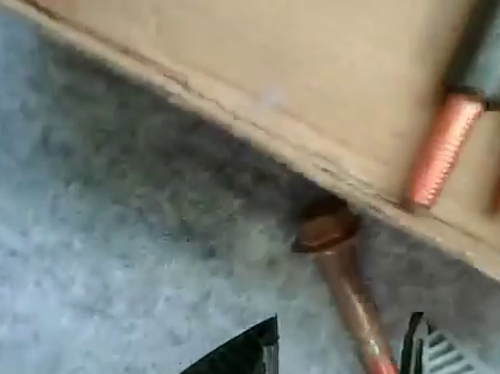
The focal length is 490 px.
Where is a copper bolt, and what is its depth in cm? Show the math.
Location: (462, 109)
Endpoints: (413, 201), (470, 96)
Size in the image = √((470 − 413)² + (201 − 96)²) = 119 px
Physical size ≈ 3.0 cm
Depth = focal length × physical size ÷ size in the image = 490 × 3.0 ÷ 119 = 12.4 cm
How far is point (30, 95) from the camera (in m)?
0.121
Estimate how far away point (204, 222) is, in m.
0.133
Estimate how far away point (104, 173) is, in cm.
12.7
